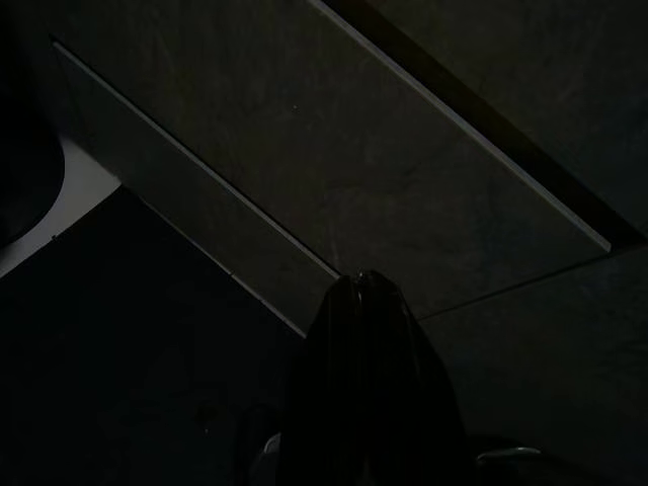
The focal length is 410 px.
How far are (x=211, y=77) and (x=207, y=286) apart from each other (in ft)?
1.424

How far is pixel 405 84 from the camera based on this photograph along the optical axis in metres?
0.228

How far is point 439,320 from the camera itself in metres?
0.392

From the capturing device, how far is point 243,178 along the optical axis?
417 millimetres

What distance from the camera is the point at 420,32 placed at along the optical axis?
202 mm

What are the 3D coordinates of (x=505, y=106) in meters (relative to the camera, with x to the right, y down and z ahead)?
(0.088, -0.064, 0.204)

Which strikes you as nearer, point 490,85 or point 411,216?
point 490,85

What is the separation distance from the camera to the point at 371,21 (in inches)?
8.41

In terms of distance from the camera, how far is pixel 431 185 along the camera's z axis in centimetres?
27.1

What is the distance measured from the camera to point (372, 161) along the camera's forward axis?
0.287 m

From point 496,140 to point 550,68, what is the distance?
0.155 ft

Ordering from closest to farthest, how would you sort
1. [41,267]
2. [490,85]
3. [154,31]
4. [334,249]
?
[490,85]
[154,31]
[334,249]
[41,267]

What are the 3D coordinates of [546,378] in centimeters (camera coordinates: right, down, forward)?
(19.1, 12.5, 35.8)

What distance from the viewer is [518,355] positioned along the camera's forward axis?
35.7 cm

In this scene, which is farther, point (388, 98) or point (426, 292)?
point (426, 292)

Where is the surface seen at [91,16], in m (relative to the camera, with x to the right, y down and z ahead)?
(-0.213, -0.196, 0.366)

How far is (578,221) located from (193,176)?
0.398 metres

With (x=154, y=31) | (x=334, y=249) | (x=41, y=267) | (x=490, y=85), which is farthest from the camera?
(x=41, y=267)

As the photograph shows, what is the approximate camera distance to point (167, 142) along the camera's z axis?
45.9cm

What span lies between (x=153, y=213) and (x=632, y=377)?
0.684 meters

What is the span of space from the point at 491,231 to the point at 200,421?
54.3cm

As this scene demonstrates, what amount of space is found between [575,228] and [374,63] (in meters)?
0.147

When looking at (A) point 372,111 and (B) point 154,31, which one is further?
(B) point 154,31
